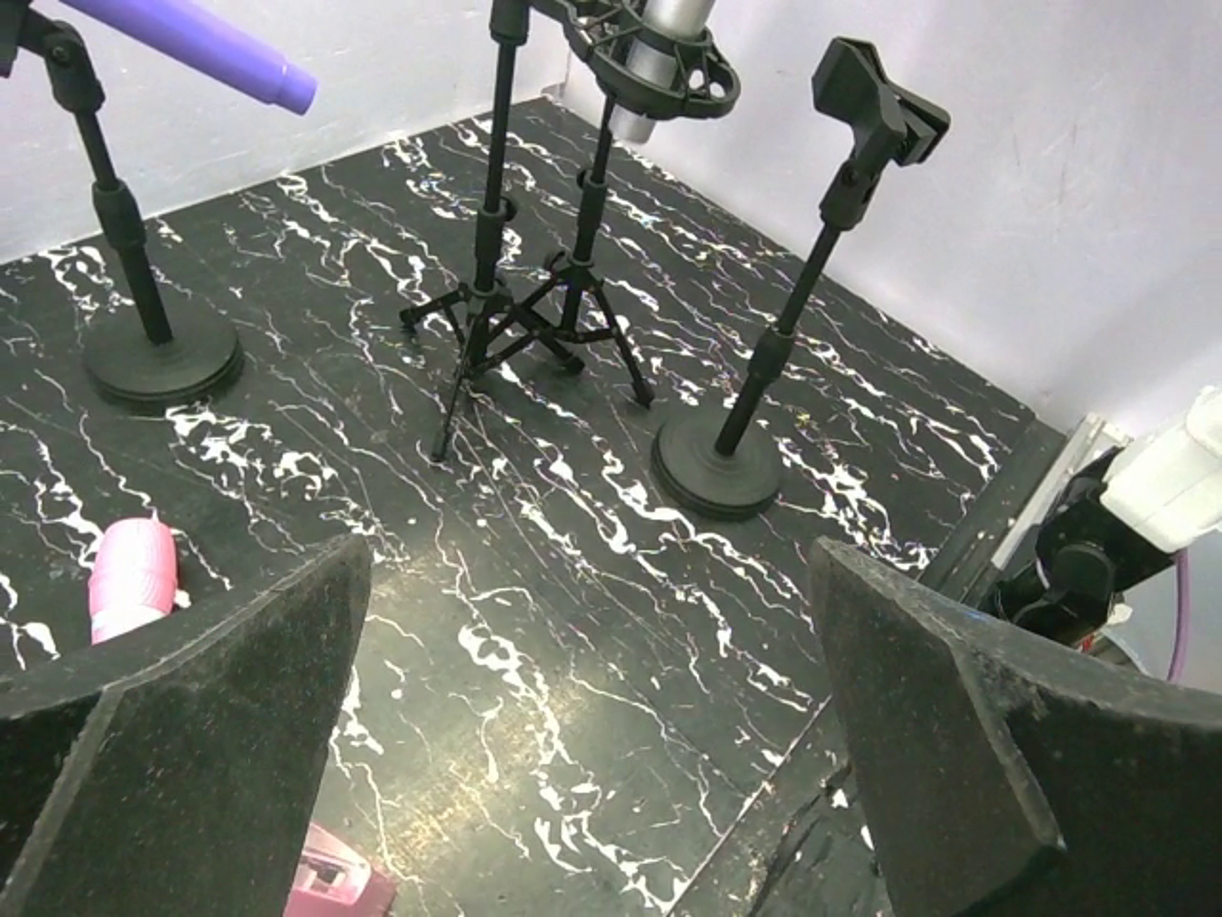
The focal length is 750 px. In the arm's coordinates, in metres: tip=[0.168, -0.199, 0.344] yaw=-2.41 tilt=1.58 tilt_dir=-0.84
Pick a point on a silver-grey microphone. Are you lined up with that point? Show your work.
Silver-grey microphone: at (659, 75)
Where the gripper would land, going straight down: (471, 892)
Offset right in the image ~ 0.038 m
Offset up in the image ~ 0.311 m
Image right, in the arm's axes = (cos(yaw), sin(yaw)) = (cos(-2.41), sin(-2.41)) = (-0.744, -0.668)
Image up, in the arm's axes = (-sin(yaw), cos(yaw)) = (0.668, -0.744)
Move = offset right * image right + offset up * image up = 0.038 * (-0.744, -0.668) + 0.311 * (0.668, -0.744) = (0.179, -0.257) m
Goal = tip + move = (0.168, -0.199) + (0.179, -0.257) = (0.347, -0.456) m
Distance to move = sqrt(0.179**2 + (-0.257)**2) = 0.313 m
Lined up (within 0.02 m)? 0.313 >= 0.02, so no
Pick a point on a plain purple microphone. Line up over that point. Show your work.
Plain purple microphone: at (214, 37)
Where the gripper would land, going straight down: (471, 892)
Offset right in the image ~ -0.203 m
Offset up in the image ~ 0.368 m
Image right, in the arm's axes = (cos(yaw), sin(yaw)) = (cos(-2.41), sin(-2.41)) = (-0.744, -0.668)
Image up, in the arm's axes = (-sin(yaw), cos(yaw)) = (0.668, -0.744)
Move = offset right * image right + offset up * image up = -0.203 * (-0.744, -0.668) + 0.368 * (0.668, -0.744) = (0.397, -0.138) m
Goal = tip + move = (0.168, -0.199) + (0.397, -0.138) = (0.565, -0.337) m
Distance to move = sqrt(0.397**2 + (-0.138)**2) = 0.420 m
Already lined up (within 0.02 m)? 0.420 >= 0.02, so no
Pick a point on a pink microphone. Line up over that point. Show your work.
Pink microphone: at (134, 583)
Where the gripper would land, going straight down: (471, 892)
Offset right in the image ~ -0.211 m
Offset up in the image ~ 0.140 m
Image right, in the arm's axes = (cos(yaw), sin(yaw)) = (cos(-2.41), sin(-2.41)) = (-0.744, -0.668)
Image up, in the arm's axes = (-sin(yaw), cos(yaw)) = (0.668, -0.744)
Move = offset right * image right + offset up * image up = -0.211 * (-0.744, -0.668) + 0.140 * (0.668, -0.744) = (0.251, 0.037) m
Goal = tip + move = (0.168, -0.199) + (0.251, 0.037) = (0.419, -0.162) m
Distance to move = sqrt(0.251**2 + 0.037**2) = 0.254 m
Already lined up (within 0.02 m)? 0.254 >= 0.02, so no
